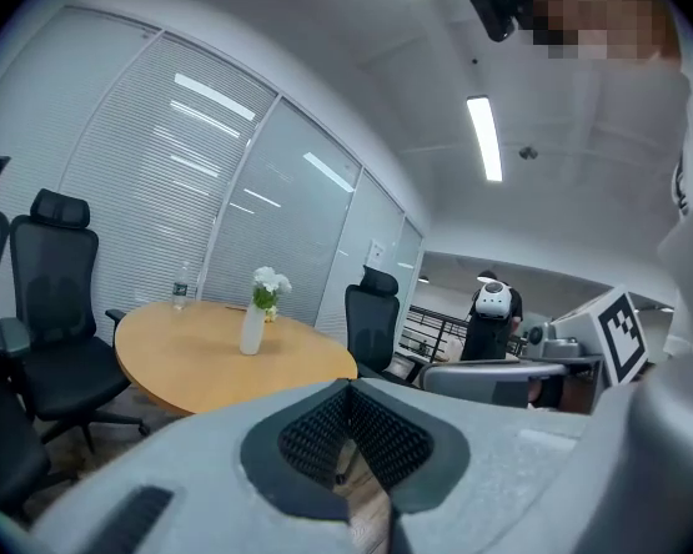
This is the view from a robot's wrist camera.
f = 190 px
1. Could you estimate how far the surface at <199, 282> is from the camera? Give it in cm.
106.0 cm
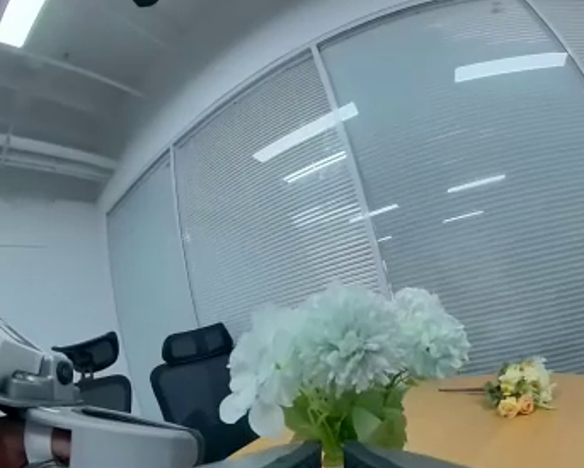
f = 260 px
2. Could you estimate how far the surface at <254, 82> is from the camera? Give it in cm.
147.9 cm
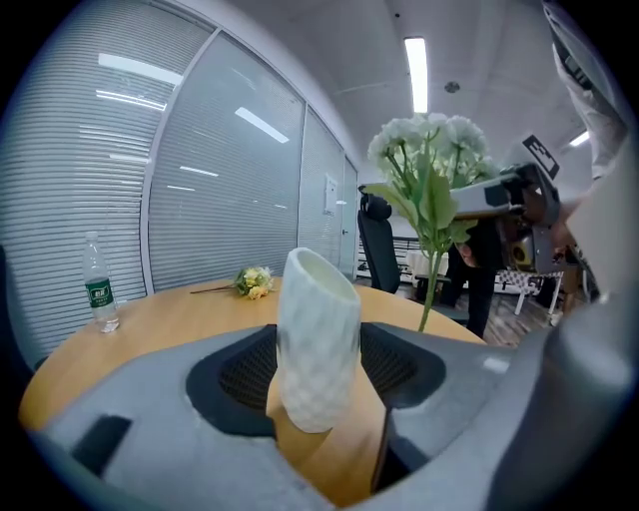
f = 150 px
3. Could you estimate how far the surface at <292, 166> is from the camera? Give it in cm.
117.6 cm
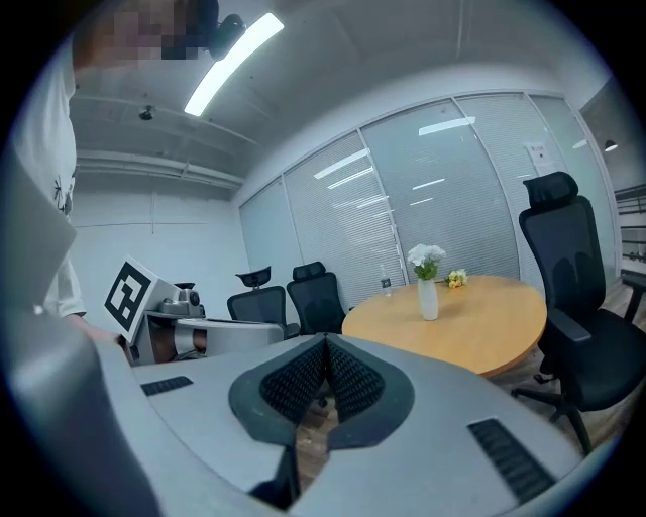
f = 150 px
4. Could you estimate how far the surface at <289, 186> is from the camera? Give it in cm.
182.3 cm
